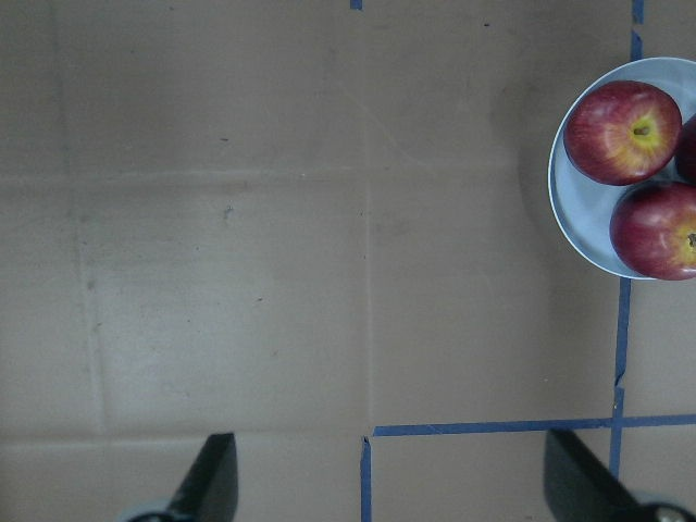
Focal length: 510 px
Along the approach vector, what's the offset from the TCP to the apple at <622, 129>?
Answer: Estimated 0.225 m.
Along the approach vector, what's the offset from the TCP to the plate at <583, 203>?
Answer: Estimated 0.294 m.
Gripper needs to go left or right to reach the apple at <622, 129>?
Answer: Looks like right.
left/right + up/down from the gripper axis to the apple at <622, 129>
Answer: You'd move 0.186 m to the right and 0.133 m up.
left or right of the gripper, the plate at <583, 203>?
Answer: Right, that's it.
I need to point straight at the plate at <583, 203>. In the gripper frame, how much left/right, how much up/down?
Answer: In the gripper's frame, pointing the fingers straight at the plate at <583, 203> calls for a shift of 0.190 m to the right and 0.079 m up.
